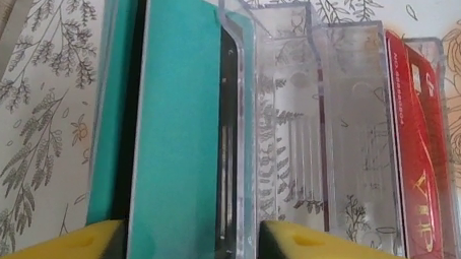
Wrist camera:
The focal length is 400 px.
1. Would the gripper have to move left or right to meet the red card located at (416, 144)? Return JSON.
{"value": "right"}
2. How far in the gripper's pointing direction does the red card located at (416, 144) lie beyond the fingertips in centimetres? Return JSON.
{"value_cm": 5.3}
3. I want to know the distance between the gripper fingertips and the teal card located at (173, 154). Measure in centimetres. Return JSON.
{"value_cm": 2.2}
